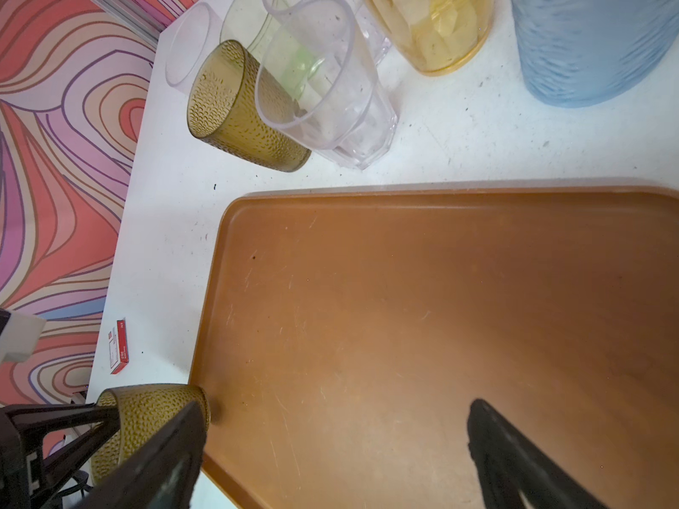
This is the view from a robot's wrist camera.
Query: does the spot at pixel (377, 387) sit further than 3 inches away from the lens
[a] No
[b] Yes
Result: b
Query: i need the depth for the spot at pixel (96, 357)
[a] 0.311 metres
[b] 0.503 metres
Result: b
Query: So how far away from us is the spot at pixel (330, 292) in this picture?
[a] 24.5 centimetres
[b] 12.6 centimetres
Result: a
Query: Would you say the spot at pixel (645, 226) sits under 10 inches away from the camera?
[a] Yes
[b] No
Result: a
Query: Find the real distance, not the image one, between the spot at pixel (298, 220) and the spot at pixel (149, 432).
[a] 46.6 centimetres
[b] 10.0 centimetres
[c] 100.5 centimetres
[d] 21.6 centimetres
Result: d
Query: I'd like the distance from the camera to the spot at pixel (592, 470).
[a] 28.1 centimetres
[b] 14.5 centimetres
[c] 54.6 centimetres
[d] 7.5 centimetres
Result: b
